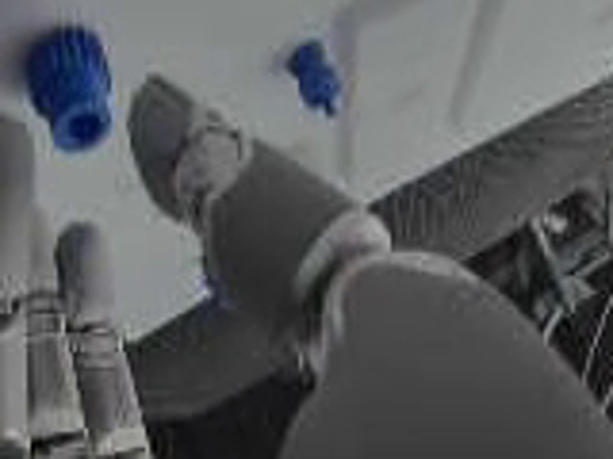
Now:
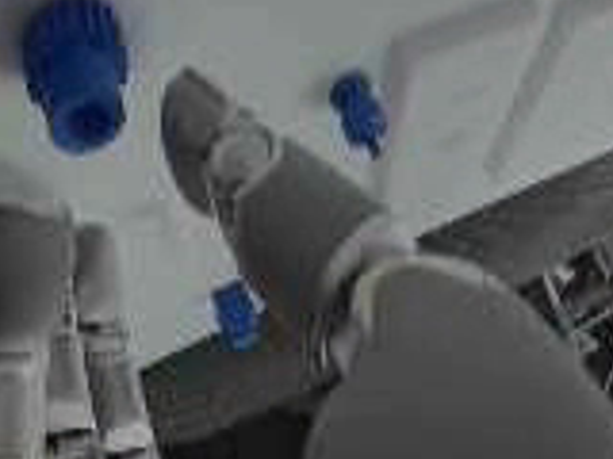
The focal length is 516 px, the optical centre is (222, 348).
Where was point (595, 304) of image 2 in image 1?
[588, 251]
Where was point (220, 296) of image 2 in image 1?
[206, 261]
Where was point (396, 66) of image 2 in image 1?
[345, 33]
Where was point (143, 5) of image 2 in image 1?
[114, 6]
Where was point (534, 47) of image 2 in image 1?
[474, 4]
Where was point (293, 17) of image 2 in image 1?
[245, 2]
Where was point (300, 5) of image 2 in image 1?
out of view
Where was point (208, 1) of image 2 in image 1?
out of view
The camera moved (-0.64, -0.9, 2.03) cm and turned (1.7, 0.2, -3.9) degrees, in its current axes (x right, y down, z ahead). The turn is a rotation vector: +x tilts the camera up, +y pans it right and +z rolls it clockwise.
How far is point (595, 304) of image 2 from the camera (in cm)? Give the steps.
Match in image 1: (588, 251)
Lens distortion: too large to triangulate
Depth by eye ~ 104.9 cm
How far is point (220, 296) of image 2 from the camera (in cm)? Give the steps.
Match in image 1: (206, 261)
Lens distortion: too large to triangulate
Depth by eye ~ 25.7 cm
